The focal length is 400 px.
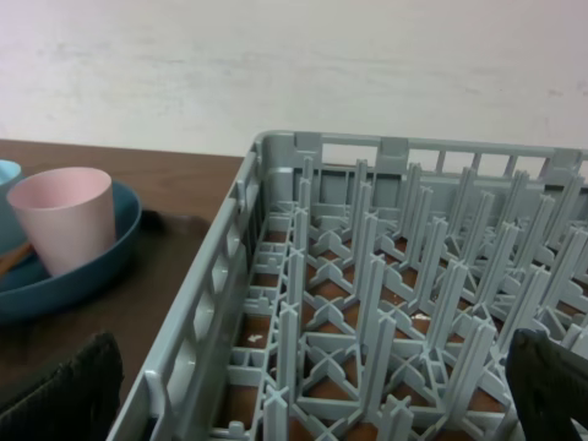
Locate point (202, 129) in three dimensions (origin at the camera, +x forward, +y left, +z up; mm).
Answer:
(619, 141, 141)

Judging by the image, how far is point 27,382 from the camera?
6.9 cm

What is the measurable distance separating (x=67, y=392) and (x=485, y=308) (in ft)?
1.046

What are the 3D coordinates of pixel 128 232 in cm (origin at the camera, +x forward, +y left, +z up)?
(34.6, 14.3, -1.0)

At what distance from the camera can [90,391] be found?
0.085 metres

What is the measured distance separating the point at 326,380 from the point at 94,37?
566mm

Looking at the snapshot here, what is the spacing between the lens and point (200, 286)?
0.221 meters

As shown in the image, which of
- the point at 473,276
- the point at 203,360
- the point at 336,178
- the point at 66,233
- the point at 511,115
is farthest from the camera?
the point at 511,115

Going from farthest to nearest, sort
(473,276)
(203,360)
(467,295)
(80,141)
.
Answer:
(80,141) > (473,276) > (467,295) > (203,360)

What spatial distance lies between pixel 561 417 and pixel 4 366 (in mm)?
338

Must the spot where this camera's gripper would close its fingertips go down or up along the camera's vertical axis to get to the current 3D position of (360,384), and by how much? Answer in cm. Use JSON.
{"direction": "down", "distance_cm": 7.4}

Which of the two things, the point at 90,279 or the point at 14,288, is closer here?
the point at 90,279

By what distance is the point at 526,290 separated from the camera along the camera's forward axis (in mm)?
261

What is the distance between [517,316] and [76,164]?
1.925 feet

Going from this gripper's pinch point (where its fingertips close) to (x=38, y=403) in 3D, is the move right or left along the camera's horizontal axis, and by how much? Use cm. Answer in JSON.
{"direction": "left", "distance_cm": 4.6}

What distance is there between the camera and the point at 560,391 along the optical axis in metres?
0.075

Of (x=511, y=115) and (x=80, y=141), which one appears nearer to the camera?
(x=511, y=115)

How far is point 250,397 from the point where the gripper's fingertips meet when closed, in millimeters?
196

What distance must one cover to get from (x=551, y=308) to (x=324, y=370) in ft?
0.674

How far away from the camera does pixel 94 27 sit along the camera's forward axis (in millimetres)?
564

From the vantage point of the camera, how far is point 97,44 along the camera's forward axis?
57.5 centimetres

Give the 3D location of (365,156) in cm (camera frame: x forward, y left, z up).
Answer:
(60.5, -11.0, 9.8)

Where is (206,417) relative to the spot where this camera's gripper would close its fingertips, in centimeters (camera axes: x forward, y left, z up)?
(13.5, 5.3, -7.9)

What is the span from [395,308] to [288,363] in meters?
0.112

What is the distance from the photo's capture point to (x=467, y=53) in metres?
0.519

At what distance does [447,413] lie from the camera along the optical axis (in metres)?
0.242

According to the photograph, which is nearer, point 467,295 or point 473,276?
point 467,295
